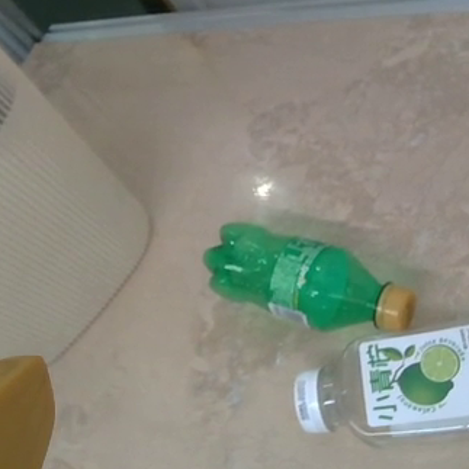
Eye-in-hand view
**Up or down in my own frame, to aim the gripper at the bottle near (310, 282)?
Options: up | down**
down

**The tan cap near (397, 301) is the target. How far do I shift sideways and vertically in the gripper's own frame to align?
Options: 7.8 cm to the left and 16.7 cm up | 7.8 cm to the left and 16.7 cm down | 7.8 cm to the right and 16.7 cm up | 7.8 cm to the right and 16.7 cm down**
7.8 cm to the right and 16.7 cm down

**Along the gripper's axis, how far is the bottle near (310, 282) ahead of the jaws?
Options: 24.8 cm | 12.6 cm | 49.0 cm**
24.8 cm

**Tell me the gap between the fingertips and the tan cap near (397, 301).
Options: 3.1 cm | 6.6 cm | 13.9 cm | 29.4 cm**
29.4 cm

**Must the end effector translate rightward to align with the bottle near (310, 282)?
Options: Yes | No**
Yes

